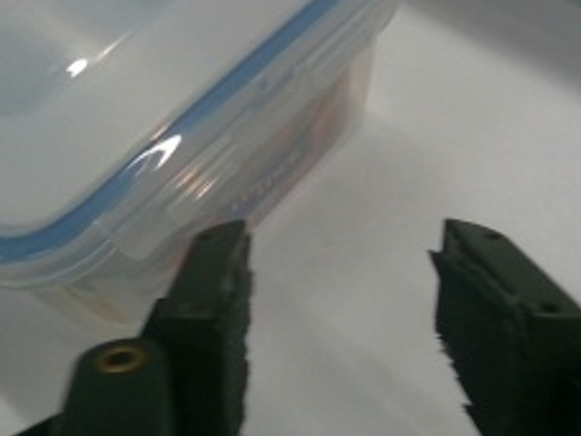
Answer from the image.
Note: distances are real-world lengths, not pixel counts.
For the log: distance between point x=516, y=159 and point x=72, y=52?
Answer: 159 millimetres
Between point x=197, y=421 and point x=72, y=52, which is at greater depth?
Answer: point x=72, y=52
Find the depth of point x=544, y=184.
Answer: 170 millimetres
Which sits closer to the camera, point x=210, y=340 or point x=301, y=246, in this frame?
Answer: point x=210, y=340
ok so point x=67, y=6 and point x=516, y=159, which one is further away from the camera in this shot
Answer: point x=67, y=6
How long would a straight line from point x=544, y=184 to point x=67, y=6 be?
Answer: 184 millimetres
